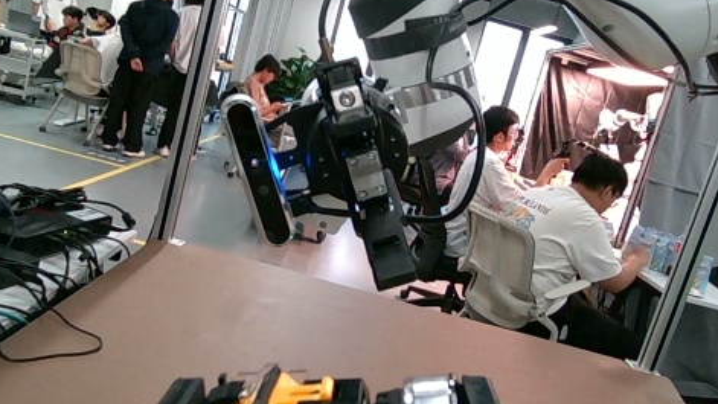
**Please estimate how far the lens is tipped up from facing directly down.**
79 deg

